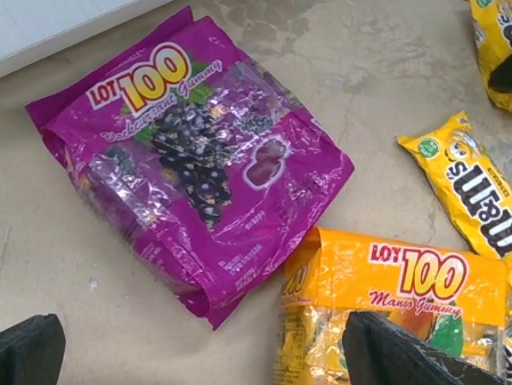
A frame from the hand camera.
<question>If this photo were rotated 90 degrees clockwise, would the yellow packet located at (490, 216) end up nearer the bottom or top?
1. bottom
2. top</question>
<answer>1</answer>
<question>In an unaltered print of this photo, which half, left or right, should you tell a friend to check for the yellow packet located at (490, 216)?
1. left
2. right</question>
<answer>2</answer>
